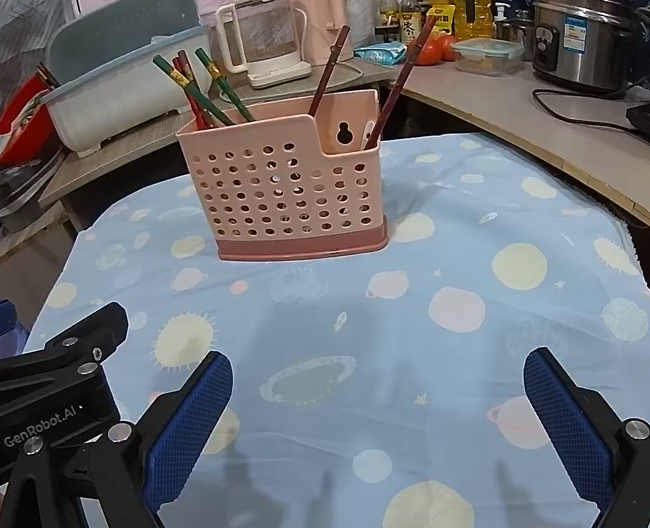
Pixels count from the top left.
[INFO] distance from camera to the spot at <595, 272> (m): 0.266
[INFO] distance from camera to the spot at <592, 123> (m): 0.437
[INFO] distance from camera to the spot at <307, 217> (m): 0.341
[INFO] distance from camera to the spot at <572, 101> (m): 0.531
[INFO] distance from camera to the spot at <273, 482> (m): 0.203
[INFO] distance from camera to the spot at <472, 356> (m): 0.245
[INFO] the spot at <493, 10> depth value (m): 0.732
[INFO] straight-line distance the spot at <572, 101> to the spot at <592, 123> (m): 0.138
